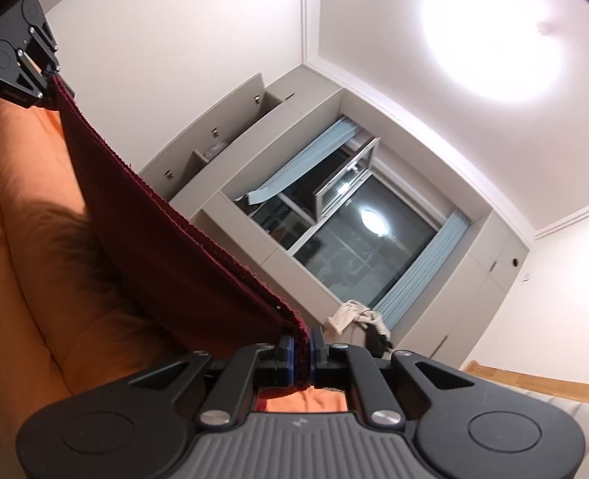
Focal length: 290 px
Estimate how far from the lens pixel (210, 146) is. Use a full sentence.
The distance between the camera and pixel (210, 146) comes out to 2.47 m.

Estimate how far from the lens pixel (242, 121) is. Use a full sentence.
The distance between the camera and pixel (242, 121) comes out to 2.57 m.

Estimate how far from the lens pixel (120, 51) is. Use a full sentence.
The distance between the camera and pixel (120, 51) comes out to 1.21 m.

